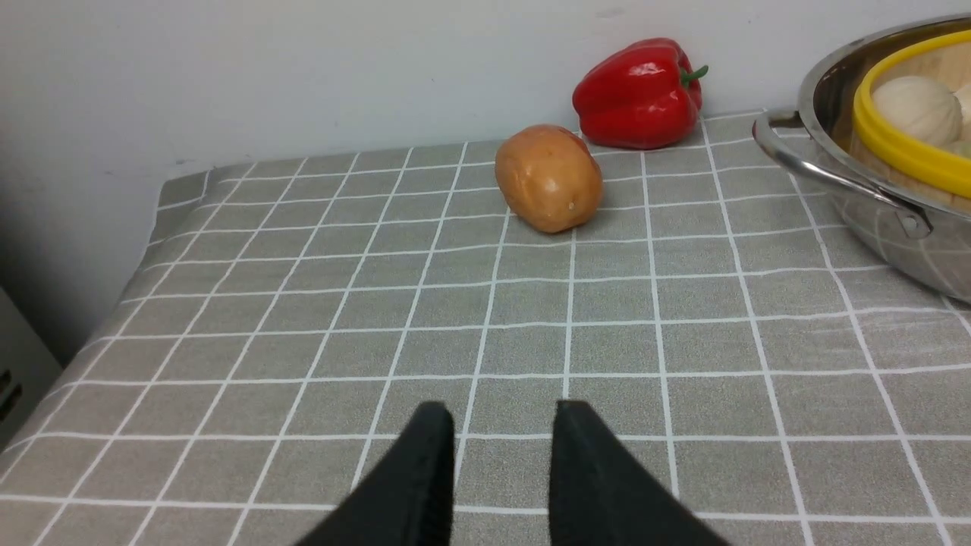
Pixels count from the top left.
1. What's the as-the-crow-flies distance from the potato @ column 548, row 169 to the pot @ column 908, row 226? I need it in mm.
Roughly 189 mm in a straight line.
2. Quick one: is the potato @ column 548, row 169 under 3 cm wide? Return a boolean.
False
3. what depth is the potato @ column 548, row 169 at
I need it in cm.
41.2 cm from the camera.
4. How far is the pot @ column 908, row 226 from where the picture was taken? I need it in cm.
31.3 cm or so.
